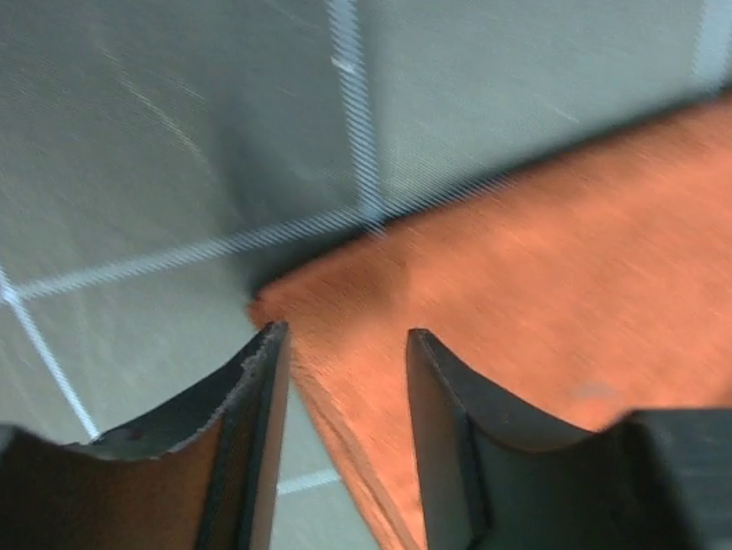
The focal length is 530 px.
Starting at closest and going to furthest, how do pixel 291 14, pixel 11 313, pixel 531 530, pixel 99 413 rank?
pixel 531 530
pixel 291 14
pixel 11 313
pixel 99 413

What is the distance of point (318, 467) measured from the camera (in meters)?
0.204

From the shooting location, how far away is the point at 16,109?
121 mm

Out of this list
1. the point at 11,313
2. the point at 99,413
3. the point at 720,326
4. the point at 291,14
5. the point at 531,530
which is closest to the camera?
the point at 531,530

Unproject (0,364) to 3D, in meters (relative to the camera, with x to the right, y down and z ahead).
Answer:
(-0.109, 0.027, 0.154)

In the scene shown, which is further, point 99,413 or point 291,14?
point 99,413

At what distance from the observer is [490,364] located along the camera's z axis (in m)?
0.193

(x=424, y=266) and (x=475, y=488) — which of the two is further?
(x=424, y=266)

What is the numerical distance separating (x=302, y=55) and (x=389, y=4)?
2.4 cm

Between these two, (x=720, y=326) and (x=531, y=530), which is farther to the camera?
(x=720, y=326)

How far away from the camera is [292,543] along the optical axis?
0.225 meters

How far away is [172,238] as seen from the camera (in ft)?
0.476

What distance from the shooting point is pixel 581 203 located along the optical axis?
0.162 meters

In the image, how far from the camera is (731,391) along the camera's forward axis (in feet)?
0.736

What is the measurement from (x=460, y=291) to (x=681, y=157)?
7.8cm

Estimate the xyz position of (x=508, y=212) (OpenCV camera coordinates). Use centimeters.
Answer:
(4.2, -1.9, 15.7)

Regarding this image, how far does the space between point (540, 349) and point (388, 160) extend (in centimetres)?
9.6

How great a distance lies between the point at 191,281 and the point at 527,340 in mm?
118

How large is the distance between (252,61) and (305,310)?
0.239 ft

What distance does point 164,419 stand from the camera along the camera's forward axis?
0.269 ft

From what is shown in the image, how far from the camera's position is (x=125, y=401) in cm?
17.0

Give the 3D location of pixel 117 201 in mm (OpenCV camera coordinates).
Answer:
(-66, -19, 137)

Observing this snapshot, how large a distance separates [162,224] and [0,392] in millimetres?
77
